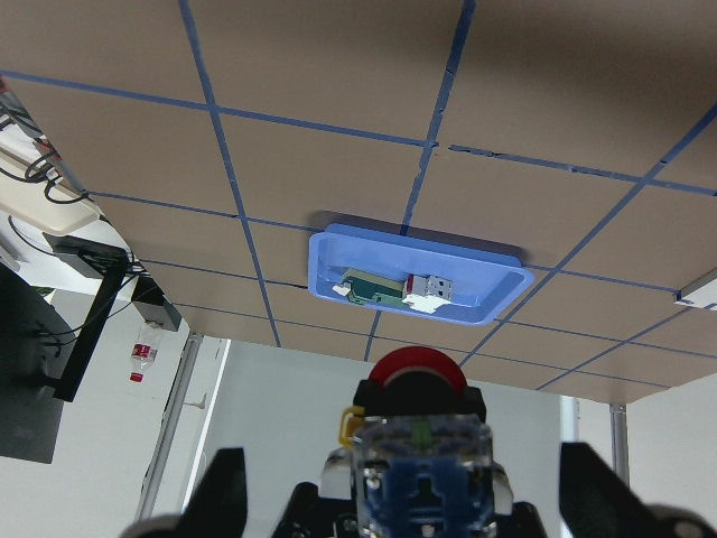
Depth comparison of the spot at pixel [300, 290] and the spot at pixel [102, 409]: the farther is the spot at pixel [102, 409].
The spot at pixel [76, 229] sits 100 centimetres from the camera.
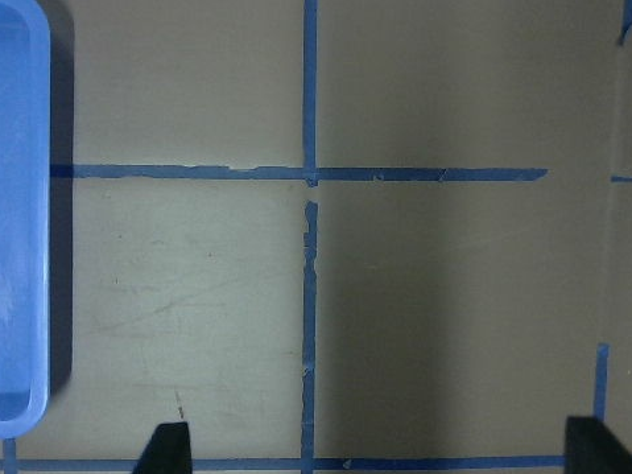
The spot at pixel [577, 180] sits 47 centimetres from the camera.
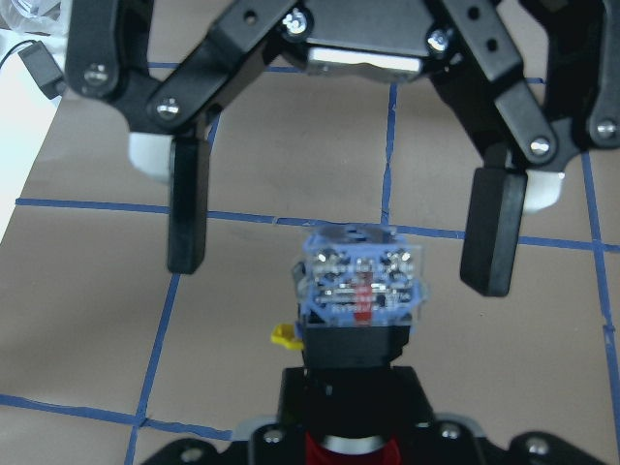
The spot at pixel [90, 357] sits 49 centimetres from the camera.
